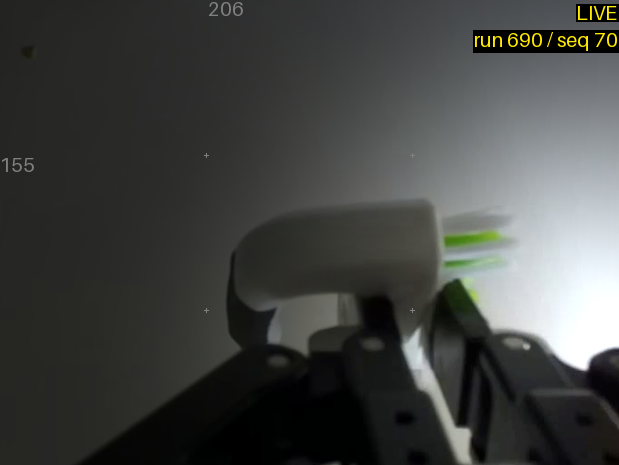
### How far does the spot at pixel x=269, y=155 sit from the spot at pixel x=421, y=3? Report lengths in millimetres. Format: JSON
{"value_mm": 88}

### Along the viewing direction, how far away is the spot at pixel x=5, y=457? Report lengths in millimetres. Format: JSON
{"value_mm": 320}

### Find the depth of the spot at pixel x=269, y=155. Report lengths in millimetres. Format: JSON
{"value_mm": 287}

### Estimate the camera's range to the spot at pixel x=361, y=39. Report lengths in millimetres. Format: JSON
{"value_mm": 276}

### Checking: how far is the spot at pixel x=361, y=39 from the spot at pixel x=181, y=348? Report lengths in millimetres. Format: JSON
{"value_mm": 164}

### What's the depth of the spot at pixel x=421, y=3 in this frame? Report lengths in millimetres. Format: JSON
{"value_mm": 276}

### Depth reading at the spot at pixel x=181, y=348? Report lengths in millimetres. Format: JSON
{"value_mm": 317}

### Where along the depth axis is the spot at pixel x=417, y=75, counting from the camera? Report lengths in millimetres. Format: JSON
{"value_mm": 288}

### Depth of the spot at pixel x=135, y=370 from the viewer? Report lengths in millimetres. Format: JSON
{"value_mm": 316}

